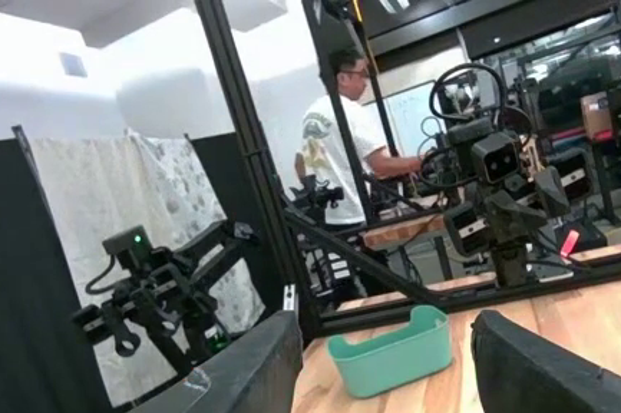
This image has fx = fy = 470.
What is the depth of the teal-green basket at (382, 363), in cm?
57.0
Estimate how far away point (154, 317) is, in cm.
80.0
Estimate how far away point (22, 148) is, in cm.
241.8
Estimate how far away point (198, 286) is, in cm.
88.8
